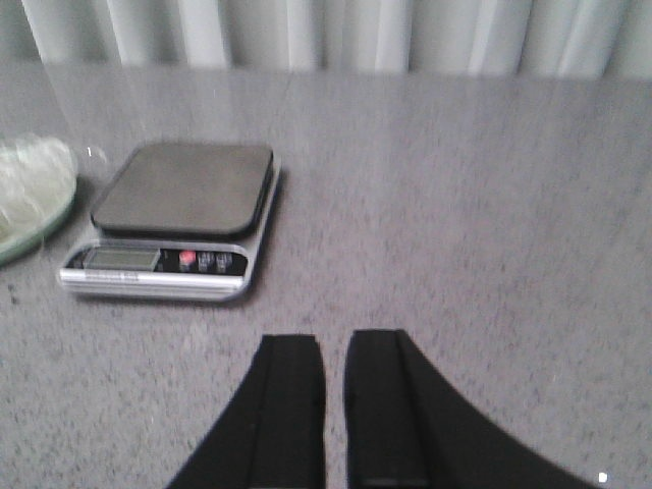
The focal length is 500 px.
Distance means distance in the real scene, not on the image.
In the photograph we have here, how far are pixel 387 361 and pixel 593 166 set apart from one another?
51.6 centimetres

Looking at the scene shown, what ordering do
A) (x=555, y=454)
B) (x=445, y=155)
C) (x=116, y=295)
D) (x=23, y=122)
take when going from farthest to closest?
(x=23, y=122) → (x=445, y=155) → (x=116, y=295) → (x=555, y=454)

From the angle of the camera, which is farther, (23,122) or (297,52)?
(297,52)

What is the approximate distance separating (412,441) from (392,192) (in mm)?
429

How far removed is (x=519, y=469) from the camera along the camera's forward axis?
6.9 cm

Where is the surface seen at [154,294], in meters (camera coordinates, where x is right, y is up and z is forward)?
(-0.126, -0.047, 0.377)

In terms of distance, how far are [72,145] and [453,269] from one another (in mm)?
443

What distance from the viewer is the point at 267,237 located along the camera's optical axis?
0.445m

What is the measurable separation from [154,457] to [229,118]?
1.397ft

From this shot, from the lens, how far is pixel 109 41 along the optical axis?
0.775 meters

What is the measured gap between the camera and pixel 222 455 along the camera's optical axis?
73mm

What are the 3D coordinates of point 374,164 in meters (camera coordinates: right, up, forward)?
(0.055, 0.073, 0.538)

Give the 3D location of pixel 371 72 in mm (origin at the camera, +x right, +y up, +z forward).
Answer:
(71, 234, 736)

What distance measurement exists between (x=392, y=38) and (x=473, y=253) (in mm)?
405

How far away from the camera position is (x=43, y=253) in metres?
0.433

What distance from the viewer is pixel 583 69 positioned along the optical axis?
2.349 ft

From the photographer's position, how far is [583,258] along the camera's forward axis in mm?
423

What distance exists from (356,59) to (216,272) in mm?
484

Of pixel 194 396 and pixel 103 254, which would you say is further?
pixel 103 254

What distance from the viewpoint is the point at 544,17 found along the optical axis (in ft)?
2.274

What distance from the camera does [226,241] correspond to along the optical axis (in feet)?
1.335

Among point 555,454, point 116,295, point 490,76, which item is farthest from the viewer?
point 490,76

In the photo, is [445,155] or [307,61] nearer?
[445,155]
